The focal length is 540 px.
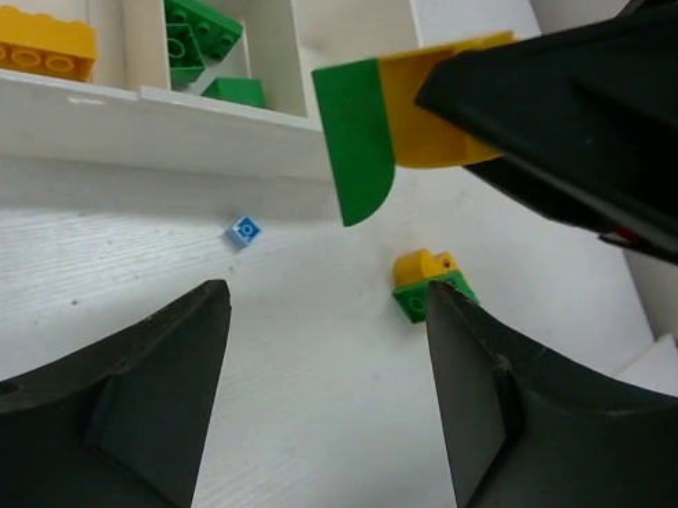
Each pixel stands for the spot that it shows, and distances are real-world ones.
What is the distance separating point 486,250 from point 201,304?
418 millimetres

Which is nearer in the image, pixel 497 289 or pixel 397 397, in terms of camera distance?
pixel 397 397

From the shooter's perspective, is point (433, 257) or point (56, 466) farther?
point (433, 257)

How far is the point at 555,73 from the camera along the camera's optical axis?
0.130m

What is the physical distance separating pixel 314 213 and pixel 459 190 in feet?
0.568

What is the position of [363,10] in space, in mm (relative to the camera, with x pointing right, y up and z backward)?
(18, 184, -397)

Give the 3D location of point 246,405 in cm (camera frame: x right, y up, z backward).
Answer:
(-5.5, -9.1, -32.7)

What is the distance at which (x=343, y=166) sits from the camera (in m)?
0.153

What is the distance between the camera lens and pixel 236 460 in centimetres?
31.5

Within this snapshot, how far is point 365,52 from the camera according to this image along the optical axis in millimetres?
404

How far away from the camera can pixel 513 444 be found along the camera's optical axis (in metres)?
0.073

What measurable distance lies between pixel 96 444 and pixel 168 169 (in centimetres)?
28.2

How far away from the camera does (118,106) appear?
239 mm

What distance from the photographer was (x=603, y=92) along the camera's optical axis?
130 mm

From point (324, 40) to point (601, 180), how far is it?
0.344 meters

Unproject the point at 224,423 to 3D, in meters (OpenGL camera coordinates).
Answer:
(-0.066, -0.098, -0.317)

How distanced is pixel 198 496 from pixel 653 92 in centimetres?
28.6

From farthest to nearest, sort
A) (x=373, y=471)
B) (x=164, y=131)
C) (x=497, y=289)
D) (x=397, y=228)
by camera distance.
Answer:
(x=497, y=289) > (x=397, y=228) > (x=373, y=471) > (x=164, y=131)

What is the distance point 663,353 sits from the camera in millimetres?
663

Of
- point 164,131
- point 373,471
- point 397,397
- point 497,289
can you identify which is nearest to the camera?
point 164,131

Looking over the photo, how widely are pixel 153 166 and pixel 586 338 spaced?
1.561 ft

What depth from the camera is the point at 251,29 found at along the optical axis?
37.9 centimetres
